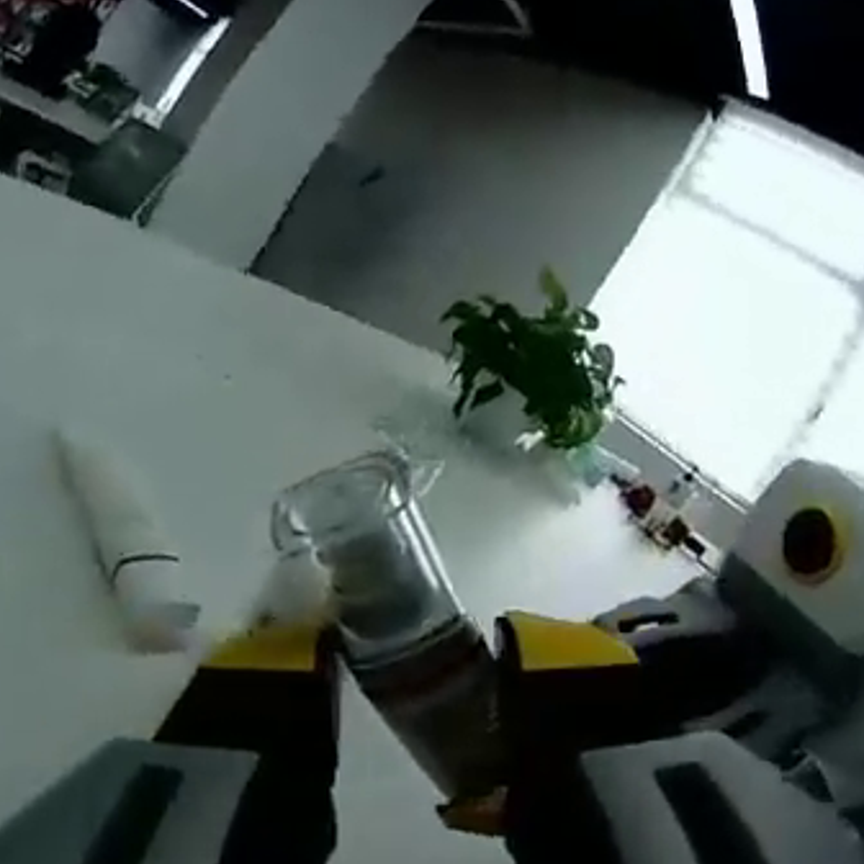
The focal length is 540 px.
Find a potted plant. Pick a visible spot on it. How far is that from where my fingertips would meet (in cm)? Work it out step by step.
Where the fingertips would meet: pixel (412, 579), depth ≈ 12.4 cm
Potted plant: pixel (541, 358), depth ≈ 101.0 cm
Forward = object depth - fingertip depth = 101.0 - 12.4 = 88.6 cm
Right of the fingertips ≈ 22.6 cm
Down from the fingertips ≈ -7.3 cm
Straight-line distance = sqrt(forward^2 + right^2 + down^2) = sqrt(88.6^2 + 22.6^2 + (-7.3)^2) = 91.7 cm
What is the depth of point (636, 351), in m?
2.429
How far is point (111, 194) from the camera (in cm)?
174.4
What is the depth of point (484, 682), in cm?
9.8
